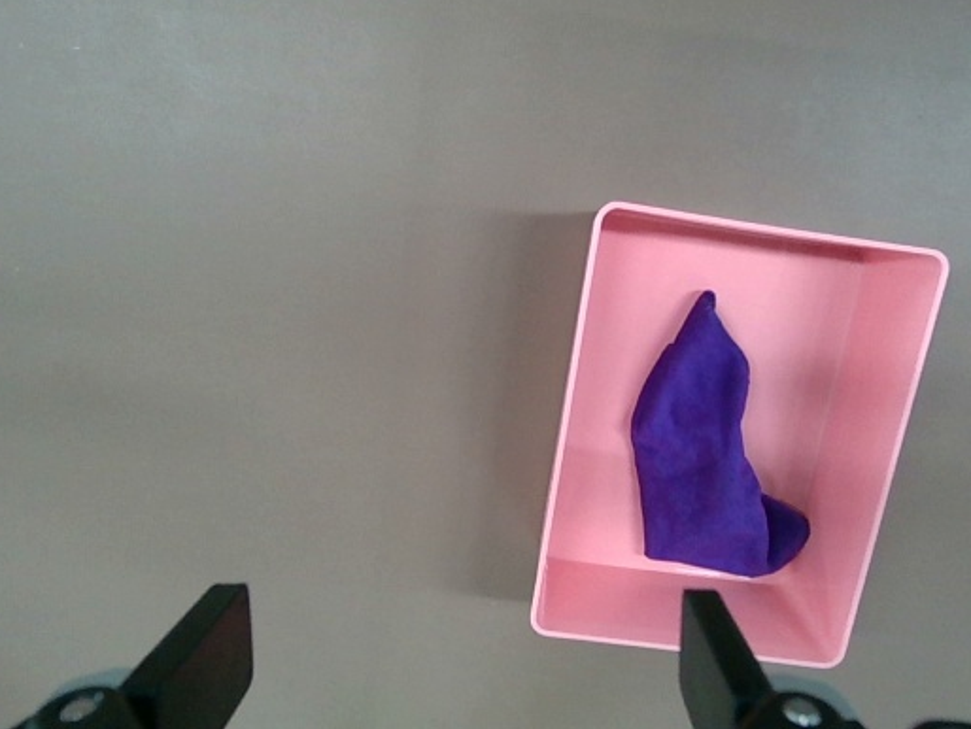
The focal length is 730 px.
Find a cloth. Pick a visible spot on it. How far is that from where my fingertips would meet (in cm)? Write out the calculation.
Where the fingertips would meet: pixel (474, 605), depth ≈ 16.4 cm
Cloth: pixel (705, 452), depth ≈ 58.5 cm
Forward = object depth - fingertip depth = 58.5 - 16.4 = 42.1 cm
Right of the fingertips ≈ 15.7 cm
Down from the fingertips ≈ 3.1 cm
Straight-line distance = √(forward² + right² + down²) = √(42.1² + 15.7² + 3.1²) = 45.0 cm
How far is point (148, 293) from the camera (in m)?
0.59
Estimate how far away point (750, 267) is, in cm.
58.7
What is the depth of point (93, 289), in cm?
58.5
